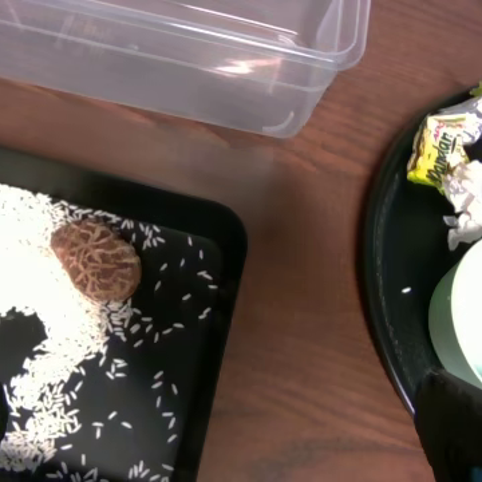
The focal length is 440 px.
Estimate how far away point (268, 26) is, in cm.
37.6
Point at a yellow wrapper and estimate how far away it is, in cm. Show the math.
Location: (439, 154)
Opposite edges: (414, 141), (466, 156)
Size in the image = √((466 - 414)² + (156 - 141)²) = 54 px
Real size ≈ 4.2 cm
Depth = focal length × real size / size in the image = 440 × 4.2 / 54 = 34.2 cm
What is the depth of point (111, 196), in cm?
29.5
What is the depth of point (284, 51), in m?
0.25
